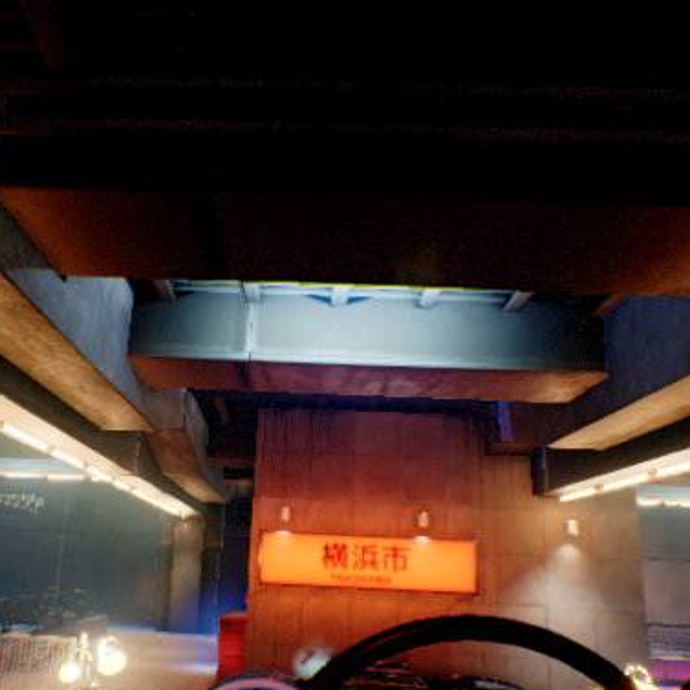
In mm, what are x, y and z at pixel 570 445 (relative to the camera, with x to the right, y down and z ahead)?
(5422, 2536, 14759)

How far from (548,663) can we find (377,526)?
6.48 m

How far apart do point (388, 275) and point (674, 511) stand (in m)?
45.0

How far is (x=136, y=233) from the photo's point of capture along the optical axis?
757cm

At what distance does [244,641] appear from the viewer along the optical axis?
54.7 ft

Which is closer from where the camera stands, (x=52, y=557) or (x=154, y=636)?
(x=154, y=636)

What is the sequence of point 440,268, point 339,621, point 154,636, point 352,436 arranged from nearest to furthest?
point 440,268
point 339,621
point 352,436
point 154,636

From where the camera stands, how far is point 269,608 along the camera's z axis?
16970mm

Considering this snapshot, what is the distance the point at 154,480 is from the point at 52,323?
41.6ft

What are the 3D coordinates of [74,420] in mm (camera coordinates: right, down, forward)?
(-6018, 1646, 12320)

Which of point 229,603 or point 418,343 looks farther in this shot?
point 229,603

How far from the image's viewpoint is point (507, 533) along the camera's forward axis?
1851cm

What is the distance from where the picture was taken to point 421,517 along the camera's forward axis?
18037 millimetres

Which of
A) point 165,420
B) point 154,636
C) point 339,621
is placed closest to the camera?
point 165,420

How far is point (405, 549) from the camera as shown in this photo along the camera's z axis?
702 inches

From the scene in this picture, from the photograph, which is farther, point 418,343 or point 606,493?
point 606,493

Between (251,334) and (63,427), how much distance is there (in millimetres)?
4466

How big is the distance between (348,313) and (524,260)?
15.6ft

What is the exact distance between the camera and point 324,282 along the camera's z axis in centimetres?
882

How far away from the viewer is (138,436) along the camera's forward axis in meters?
17.4

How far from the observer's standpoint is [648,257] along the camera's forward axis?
8230 millimetres

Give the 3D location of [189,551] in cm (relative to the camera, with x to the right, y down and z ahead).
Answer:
(-842, 1114, 2962)

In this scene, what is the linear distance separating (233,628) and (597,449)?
11558mm
